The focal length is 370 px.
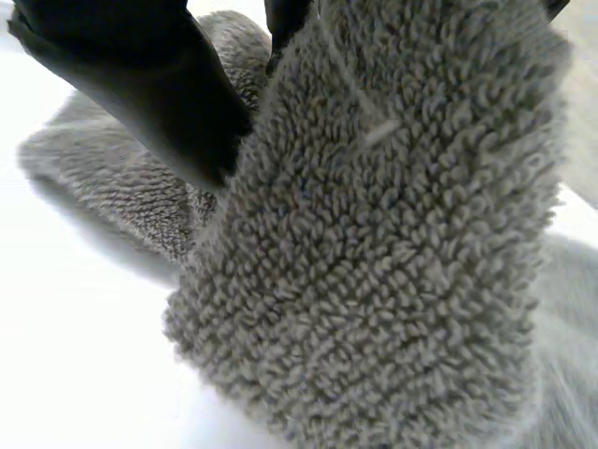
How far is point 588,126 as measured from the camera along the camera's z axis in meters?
0.553

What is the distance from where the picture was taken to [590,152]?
55.2cm

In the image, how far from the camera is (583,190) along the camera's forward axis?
1.836ft

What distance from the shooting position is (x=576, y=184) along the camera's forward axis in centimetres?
56.7

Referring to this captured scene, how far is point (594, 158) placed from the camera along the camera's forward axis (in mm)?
548
